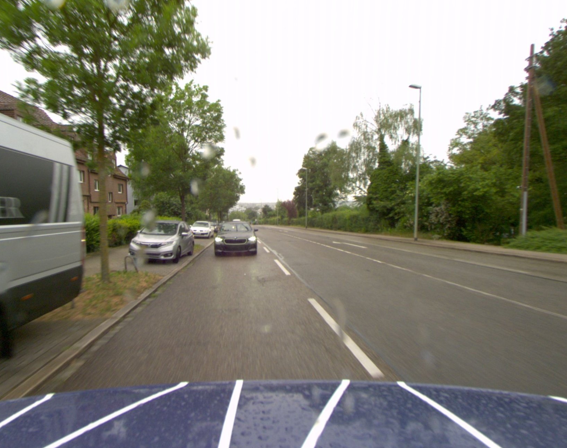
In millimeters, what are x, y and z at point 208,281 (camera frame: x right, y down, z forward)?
(-2141, 1589, 8511)

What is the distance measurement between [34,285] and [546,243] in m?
18.5

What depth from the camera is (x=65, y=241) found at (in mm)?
3702

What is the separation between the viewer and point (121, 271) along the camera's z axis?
920cm

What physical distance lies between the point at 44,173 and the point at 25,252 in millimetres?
1001

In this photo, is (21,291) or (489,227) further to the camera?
(489,227)

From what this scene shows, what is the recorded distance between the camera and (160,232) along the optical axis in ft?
40.5

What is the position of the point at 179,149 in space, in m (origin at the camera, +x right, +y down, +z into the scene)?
(-5.82, -4.08, 16.69)

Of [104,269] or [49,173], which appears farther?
[104,269]

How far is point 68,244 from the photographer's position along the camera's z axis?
3.78 m

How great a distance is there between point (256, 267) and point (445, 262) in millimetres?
7095

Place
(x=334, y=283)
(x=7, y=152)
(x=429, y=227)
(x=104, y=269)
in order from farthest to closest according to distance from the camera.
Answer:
(x=429, y=227), (x=334, y=283), (x=104, y=269), (x=7, y=152)

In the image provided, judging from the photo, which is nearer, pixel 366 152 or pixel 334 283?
pixel 334 283

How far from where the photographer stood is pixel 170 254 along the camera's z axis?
1026 centimetres

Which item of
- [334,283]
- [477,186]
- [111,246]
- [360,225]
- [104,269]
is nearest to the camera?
[104,269]

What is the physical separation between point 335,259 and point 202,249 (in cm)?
742

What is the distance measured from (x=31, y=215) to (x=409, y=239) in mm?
26162

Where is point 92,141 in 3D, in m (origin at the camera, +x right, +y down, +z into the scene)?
(-3.82, -1.63, 5.77)

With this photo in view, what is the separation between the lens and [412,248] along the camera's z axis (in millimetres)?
19235

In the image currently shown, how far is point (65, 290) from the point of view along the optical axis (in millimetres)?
3686

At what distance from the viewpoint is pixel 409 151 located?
30.4m

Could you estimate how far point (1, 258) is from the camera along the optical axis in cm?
263

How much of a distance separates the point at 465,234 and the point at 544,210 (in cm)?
1277
